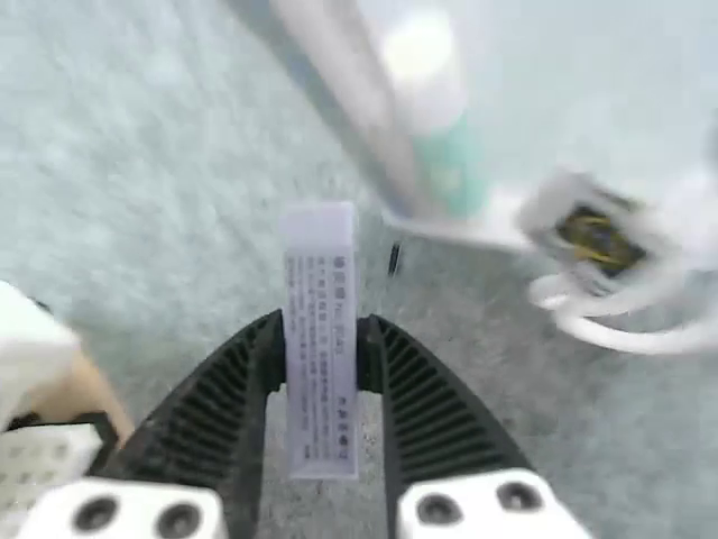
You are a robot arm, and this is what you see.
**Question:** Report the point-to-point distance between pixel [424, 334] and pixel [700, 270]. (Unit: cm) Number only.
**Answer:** 11.7

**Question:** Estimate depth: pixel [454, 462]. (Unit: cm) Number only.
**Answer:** 8.7

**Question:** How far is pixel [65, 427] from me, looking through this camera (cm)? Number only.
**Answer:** 19.7

